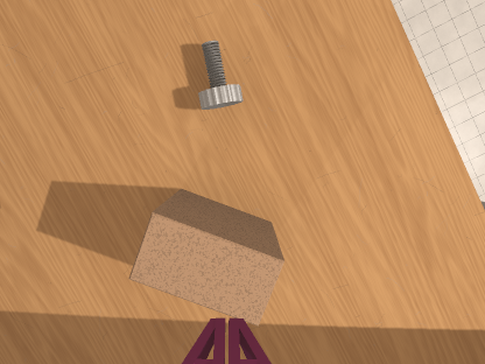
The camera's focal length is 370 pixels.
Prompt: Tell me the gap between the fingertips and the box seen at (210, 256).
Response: ~0.074 m.

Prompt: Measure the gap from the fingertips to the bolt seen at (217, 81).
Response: ~0.171 m.

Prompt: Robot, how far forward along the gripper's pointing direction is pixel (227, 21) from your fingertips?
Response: ~0.184 m.

